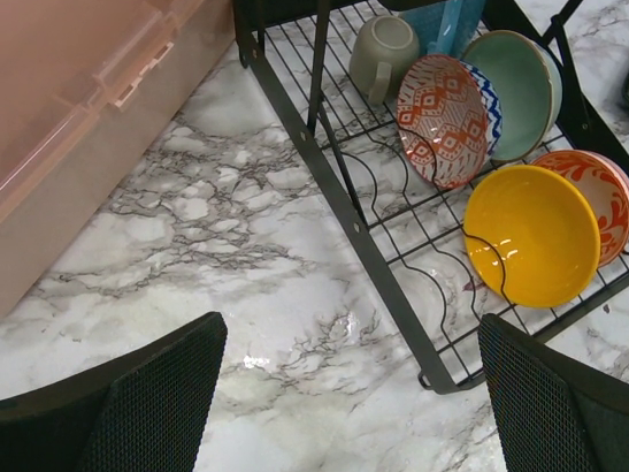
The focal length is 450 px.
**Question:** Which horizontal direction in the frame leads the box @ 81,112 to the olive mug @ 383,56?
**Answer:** Right.

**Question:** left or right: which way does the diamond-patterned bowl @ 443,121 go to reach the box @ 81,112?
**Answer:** Left.

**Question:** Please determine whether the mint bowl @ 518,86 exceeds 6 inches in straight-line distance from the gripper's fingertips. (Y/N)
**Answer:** Y.

